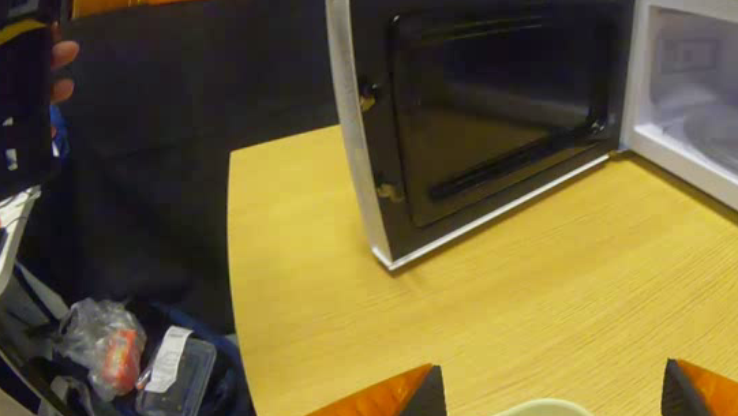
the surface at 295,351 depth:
33.4 cm
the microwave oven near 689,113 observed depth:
43.2 cm
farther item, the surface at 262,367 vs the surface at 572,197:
The surface at 572,197
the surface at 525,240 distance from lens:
38.8 cm
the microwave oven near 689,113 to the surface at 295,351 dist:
54.4 cm
